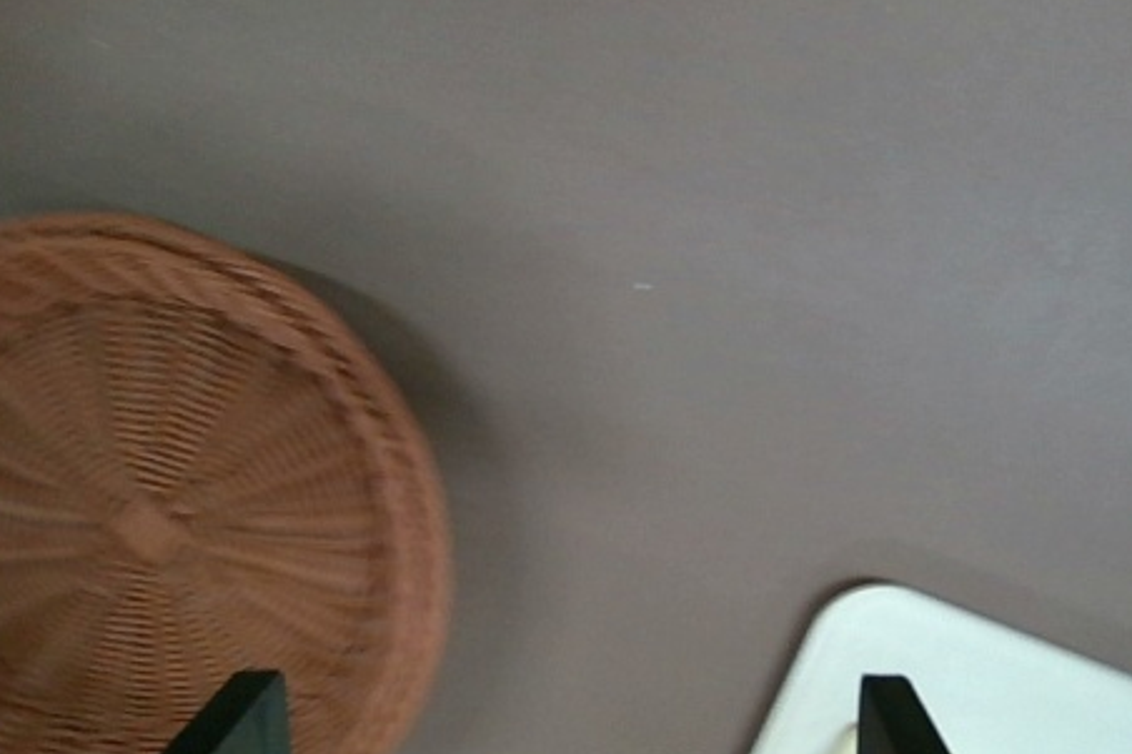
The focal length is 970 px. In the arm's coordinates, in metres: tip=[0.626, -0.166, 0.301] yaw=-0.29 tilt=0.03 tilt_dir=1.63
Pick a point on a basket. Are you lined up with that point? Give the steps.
Basket: pixel (123, 509)
Where the gripper would land: (629, 397)
Error right in the image ≈ -0.237 m
Error up in the image ≈ -0.049 m
Image right, in the arm's axes = (cos(yaw), sin(yaw)) = (cos(-0.29), sin(-0.29)) = (0.958, -0.286)
Image up, in the arm's axes = (-sin(yaw), cos(yaw)) = (0.286, 0.958)
Move = error right · image right + error up · image up = -0.237 · (0.958, -0.286) + (-0.049) · (0.286, 0.958) = (-0.241, 0.021) m
Goal = tip + move = (0.626, -0.166) + (-0.241, 0.021) = (0.385, -0.145) m
Distance to move = √((-0.241)² + 0.021²) = 0.242 m
Lined up (within 0.02 m)? 0.242 ≥ 0.02, so no
